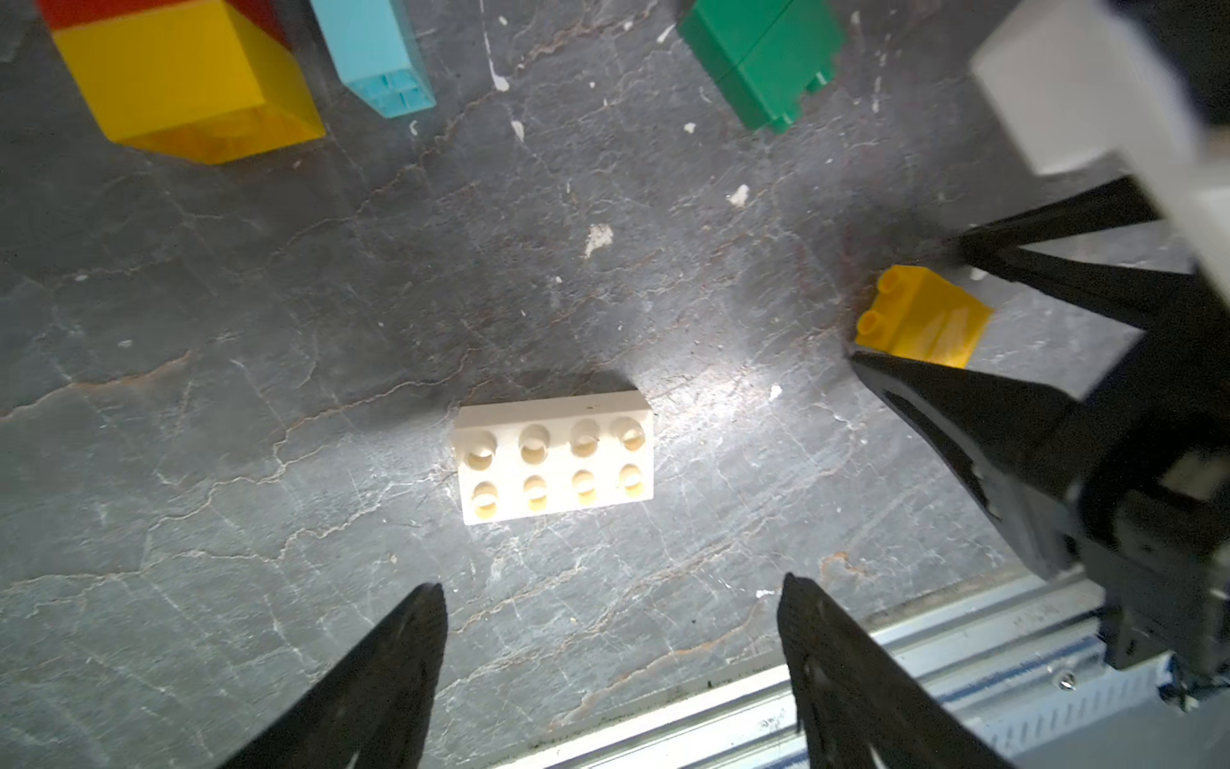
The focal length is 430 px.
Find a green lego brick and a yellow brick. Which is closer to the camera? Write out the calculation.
Green lego brick: pixel (724, 27), depth ~ 12.3 cm
Yellow brick: pixel (924, 322), depth ~ 15.8 cm
Comparison: 12.3 < 15.8
Closer to the camera: green lego brick
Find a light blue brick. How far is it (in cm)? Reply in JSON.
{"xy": [369, 33], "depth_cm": 9.4}
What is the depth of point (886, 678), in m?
0.065
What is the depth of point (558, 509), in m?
0.144
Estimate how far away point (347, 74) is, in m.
0.095
